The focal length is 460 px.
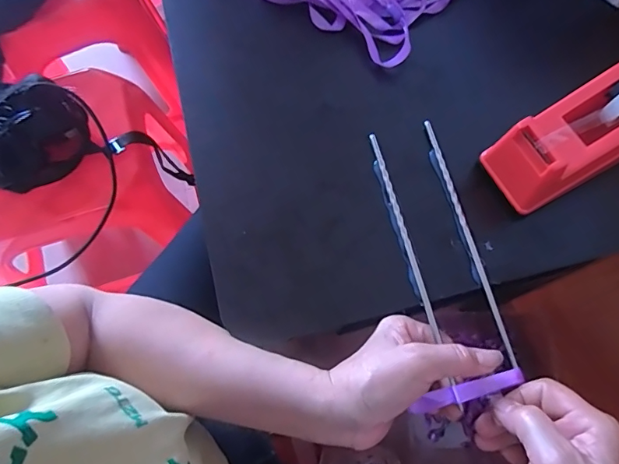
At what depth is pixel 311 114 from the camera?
0.41m

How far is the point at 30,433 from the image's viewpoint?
0.20m

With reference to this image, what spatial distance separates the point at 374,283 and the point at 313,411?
4.13 inches

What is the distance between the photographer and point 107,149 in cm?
72.2

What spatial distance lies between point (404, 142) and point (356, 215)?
0.08 m

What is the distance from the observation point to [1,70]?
33.41 inches

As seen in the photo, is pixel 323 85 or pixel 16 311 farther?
pixel 323 85

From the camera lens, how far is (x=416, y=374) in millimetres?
286

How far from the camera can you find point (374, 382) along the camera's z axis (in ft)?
0.95

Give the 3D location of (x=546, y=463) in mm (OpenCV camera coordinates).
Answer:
(133, 130, 252)

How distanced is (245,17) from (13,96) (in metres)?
0.42

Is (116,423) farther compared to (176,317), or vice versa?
(176,317)

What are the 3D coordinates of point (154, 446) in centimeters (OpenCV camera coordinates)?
(-8.6, 11.9, 25.9)

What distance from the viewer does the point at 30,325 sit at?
272mm

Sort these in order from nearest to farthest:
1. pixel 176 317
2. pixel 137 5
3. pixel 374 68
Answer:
1. pixel 176 317
2. pixel 374 68
3. pixel 137 5

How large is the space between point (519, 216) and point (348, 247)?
13.9 cm

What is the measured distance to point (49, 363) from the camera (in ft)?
0.87

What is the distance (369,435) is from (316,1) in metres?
0.37

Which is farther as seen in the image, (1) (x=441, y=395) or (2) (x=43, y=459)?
(1) (x=441, y=395)

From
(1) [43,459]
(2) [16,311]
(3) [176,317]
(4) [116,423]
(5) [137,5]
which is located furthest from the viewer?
(5) [137,5]

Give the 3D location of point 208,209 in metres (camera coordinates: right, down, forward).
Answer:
(-0.082, -0.018, 0.376)

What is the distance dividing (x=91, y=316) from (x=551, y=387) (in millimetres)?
318

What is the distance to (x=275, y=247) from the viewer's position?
364mm
